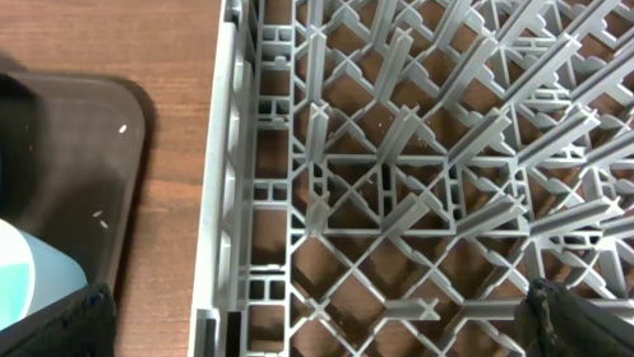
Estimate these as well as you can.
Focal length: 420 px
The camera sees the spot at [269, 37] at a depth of 33.8 cm.
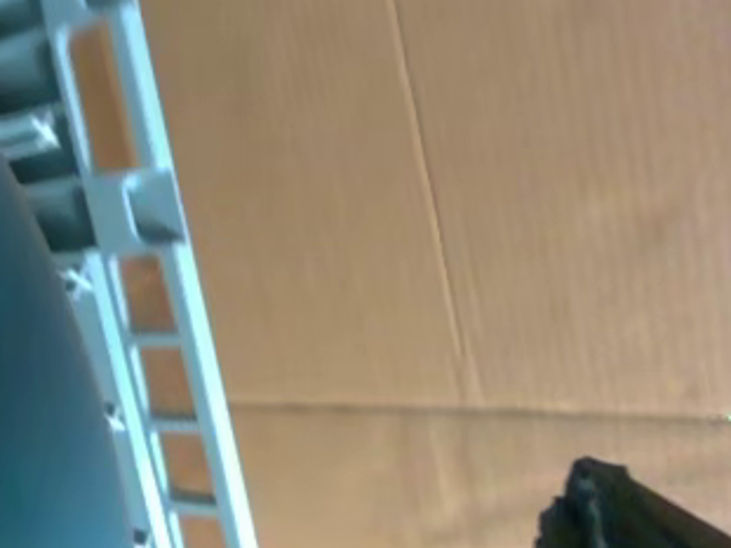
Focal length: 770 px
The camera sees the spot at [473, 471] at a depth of 41.6 cm.
